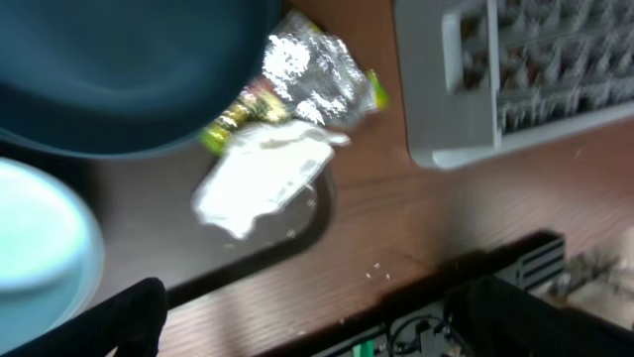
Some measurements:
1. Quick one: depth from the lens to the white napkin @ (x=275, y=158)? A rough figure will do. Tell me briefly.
About 267 millimeters from the camera.
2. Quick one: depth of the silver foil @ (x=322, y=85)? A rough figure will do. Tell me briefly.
About 259 millimeters from the camera.
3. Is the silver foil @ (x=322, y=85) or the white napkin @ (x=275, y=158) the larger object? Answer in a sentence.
The white napkin is physically larger.
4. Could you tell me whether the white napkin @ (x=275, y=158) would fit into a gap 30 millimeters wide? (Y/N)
N
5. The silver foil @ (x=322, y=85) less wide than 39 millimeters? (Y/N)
N
